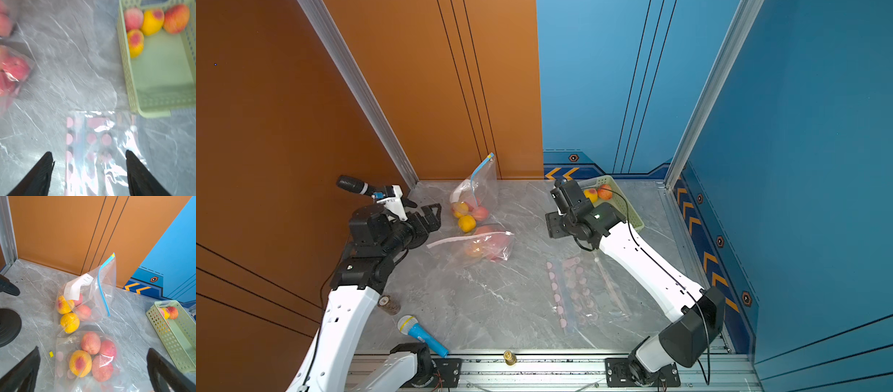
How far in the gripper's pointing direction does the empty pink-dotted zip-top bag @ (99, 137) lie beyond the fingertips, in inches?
6.4 in.

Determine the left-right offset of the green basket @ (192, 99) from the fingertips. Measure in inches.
11.2 in to the right.

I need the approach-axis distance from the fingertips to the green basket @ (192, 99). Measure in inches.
8.3 in.

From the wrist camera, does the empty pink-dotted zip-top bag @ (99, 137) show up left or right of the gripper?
Right.

